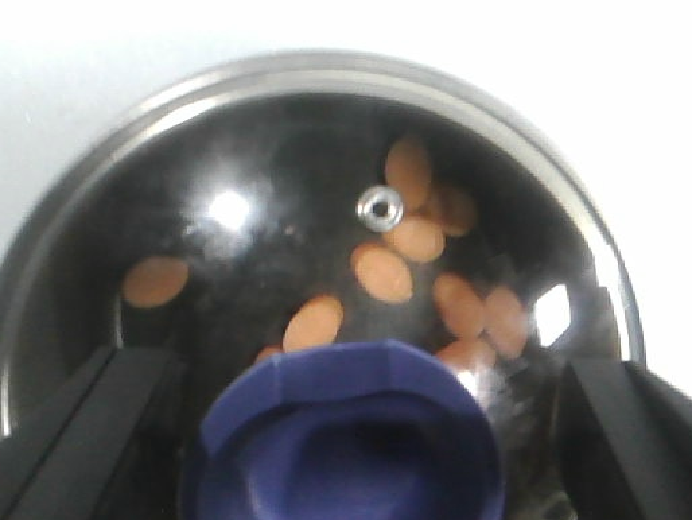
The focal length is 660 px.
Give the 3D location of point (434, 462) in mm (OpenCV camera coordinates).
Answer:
(13, 30, 99)

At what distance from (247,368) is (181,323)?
30 millimetres

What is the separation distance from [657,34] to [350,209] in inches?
5.51

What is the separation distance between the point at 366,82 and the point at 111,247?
0.286ft

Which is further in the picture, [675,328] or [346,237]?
[675,328]

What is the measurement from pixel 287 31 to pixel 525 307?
0.135 meters

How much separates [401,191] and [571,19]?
9.5 centimetres

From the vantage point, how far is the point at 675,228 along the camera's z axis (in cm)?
26.9

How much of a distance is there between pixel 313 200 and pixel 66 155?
90mm

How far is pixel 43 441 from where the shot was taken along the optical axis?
84 mm

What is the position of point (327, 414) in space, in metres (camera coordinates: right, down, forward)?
(-0.003, 0.023, 0.097)

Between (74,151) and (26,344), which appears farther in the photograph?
(74,151)

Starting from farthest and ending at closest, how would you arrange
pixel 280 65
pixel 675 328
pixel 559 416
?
pixel 675 328 > pixel 280 65 > pixel 559 416

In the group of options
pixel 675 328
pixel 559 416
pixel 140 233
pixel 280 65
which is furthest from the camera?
pixel 675 328

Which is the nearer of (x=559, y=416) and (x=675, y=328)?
(x=559, y=416)

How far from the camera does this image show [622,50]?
0.256 m

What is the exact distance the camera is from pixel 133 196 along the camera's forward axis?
6.90 inches

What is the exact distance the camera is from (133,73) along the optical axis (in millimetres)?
240

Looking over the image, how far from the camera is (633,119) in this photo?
0.261 meters

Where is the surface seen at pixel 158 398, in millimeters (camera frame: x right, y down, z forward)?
(-27, 20, 96)

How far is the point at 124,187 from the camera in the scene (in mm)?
164

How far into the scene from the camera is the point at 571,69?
25.5 centimetres

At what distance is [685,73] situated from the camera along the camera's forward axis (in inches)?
10.24
